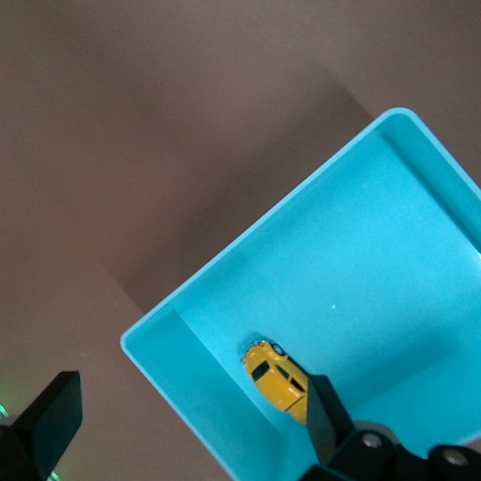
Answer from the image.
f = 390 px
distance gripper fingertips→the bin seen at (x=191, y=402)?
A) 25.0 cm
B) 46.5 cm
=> A
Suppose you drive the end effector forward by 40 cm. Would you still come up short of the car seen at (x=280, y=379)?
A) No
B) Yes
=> A
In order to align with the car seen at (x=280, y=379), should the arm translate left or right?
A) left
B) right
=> B
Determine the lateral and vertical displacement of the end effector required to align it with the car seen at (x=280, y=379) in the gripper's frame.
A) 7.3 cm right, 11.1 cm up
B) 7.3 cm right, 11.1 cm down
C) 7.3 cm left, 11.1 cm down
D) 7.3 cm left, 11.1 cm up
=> B
